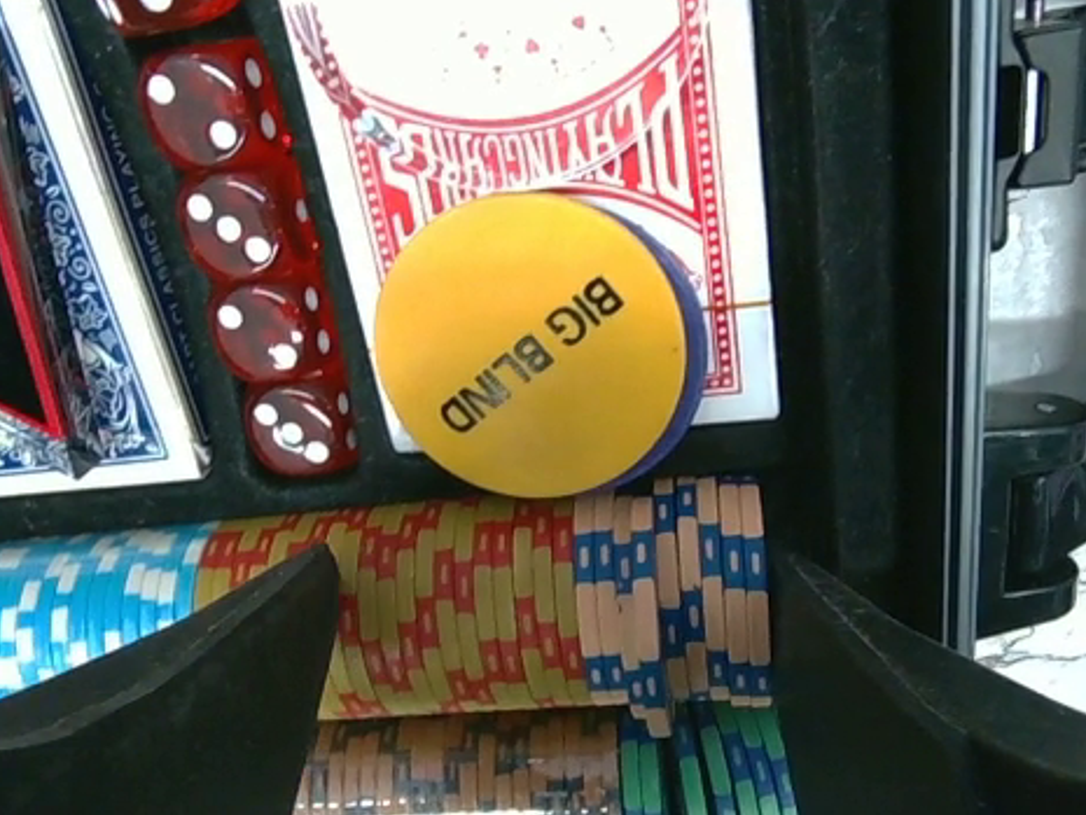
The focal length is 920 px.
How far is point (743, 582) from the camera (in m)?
0.143
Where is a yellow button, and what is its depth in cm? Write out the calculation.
Location: (526, 323)
Edge pixels: (374, 345), (685, 345)
Span in the image = 685 - 374 = 311 px
True span ≈ 4.7 cm
Depth = focal length * true span / span in the image = 920 * 4.7 / 311 = 13.9 cm
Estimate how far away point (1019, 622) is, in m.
0.141
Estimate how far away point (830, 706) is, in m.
0.107
